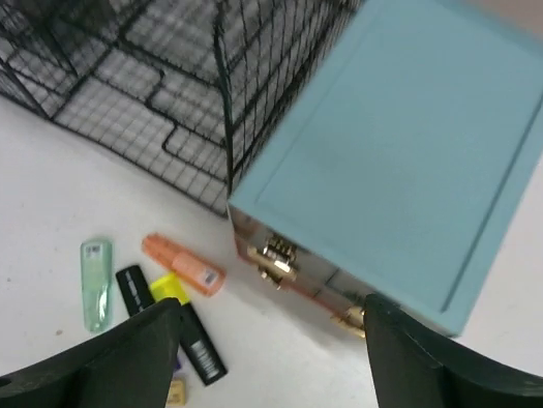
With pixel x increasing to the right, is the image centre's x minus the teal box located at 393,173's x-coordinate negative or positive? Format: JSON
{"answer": "negative"}
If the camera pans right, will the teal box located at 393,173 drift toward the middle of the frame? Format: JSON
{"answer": "yes"}
